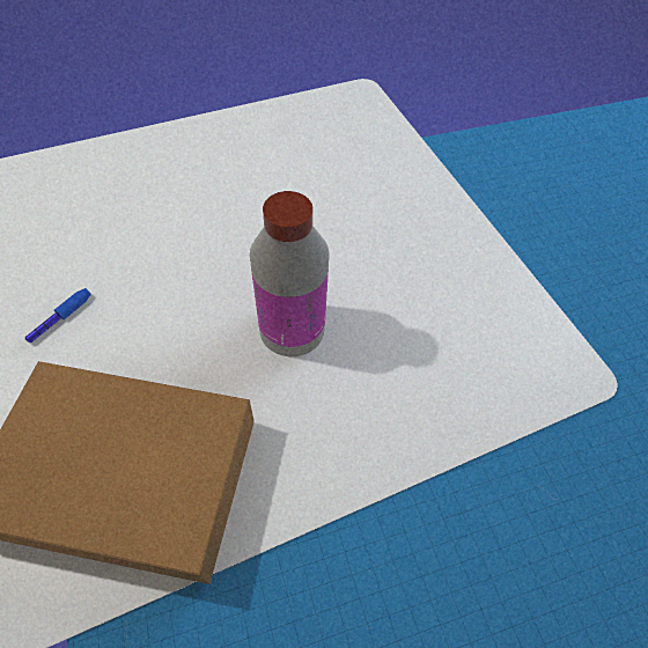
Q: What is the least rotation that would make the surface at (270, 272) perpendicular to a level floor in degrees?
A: 26°
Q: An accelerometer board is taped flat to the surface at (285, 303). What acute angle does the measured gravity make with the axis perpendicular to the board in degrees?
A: 90°
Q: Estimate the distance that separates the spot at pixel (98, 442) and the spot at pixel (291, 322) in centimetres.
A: 14 cm
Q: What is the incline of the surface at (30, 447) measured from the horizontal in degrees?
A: 0°
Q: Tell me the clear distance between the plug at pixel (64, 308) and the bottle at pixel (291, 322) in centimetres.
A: 14 cm
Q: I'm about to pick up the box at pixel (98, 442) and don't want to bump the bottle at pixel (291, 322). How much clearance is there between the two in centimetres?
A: 6 cm
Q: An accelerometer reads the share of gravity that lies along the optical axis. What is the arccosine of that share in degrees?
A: 33°
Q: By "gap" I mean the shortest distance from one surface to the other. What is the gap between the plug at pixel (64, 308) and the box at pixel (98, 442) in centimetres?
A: 5 cm
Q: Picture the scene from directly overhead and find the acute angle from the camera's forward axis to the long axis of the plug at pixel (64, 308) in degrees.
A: 33°
